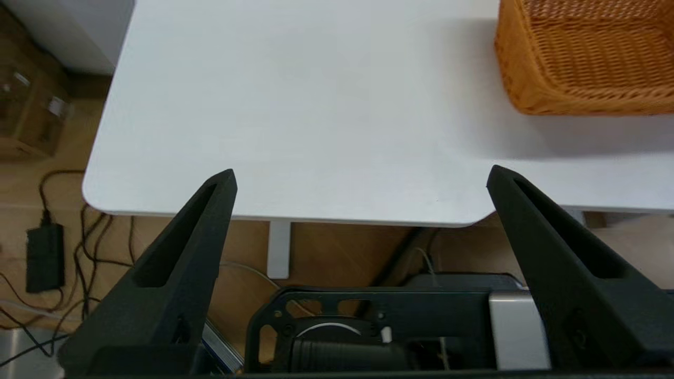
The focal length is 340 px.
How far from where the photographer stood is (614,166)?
0.389m

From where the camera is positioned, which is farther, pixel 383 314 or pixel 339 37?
pixel 339 37

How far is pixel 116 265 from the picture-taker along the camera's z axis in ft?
3.213

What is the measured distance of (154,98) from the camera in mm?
372

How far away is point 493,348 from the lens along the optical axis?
0.330 meters

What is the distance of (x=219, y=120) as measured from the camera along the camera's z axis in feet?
1.216

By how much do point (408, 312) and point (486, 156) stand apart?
0.193 meters

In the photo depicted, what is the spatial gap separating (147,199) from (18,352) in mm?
964

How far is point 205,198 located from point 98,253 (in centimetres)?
112.2

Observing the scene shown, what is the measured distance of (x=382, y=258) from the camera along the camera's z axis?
982mm

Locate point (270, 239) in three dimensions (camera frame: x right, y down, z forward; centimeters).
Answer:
(-20.7, 13.1, 98.7)

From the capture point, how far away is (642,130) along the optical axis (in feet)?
1.340

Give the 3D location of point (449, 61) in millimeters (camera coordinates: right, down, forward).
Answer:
(134, -166, 421)

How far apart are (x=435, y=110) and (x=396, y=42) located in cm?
10.4

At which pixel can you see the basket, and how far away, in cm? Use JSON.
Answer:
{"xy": [584, 63], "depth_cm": 41.7}

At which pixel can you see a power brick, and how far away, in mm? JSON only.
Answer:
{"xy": [44, 257], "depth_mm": 967}

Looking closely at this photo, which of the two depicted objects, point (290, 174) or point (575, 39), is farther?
point (575, 39)

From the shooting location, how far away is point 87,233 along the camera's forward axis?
3.285 ft

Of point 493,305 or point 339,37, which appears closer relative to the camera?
point 493,305
